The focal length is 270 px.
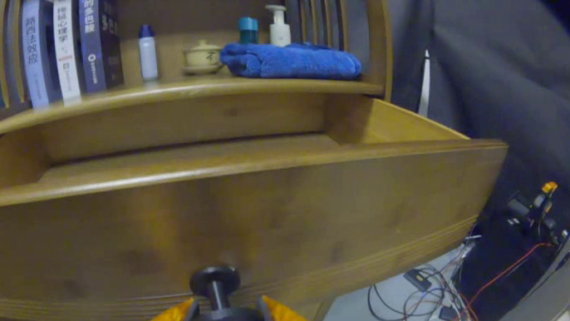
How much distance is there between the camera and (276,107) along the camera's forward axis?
427 mm

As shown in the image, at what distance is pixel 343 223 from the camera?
0.140 meters

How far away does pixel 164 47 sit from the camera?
0.522 meters

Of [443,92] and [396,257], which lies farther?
[443,92]

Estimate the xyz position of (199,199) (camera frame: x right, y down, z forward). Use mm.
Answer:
(-34, 17, 103)

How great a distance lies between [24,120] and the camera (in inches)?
7.87

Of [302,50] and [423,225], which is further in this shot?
[302,50]

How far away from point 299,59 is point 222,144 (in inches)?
7.23

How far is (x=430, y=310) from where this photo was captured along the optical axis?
0.699m

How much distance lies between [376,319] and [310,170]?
2.705 ft

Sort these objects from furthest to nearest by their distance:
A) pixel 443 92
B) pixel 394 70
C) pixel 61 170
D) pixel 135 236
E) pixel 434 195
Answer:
1. pixel 443 92
2. pixel 394 70
3. pixel 61 170
4. pixel 434 195
5. pixel 135 236

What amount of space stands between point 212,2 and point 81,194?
624mm

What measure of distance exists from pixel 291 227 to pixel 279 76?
27.4 cm

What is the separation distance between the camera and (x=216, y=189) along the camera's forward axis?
104 mm

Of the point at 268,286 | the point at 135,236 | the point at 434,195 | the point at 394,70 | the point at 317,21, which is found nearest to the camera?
the point at 135,236

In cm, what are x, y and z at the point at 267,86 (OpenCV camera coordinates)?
(-1.7, -9.6, 30.0)

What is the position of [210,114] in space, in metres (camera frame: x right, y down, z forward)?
(-0.108, -0.082, 0.395)

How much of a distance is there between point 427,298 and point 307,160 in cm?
97.0

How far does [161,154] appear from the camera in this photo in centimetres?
36.5

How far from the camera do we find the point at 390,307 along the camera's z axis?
0.716m

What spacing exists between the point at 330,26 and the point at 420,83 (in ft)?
2.341

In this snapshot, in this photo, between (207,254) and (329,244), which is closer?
(207,254)

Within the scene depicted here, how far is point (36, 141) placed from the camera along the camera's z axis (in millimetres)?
278
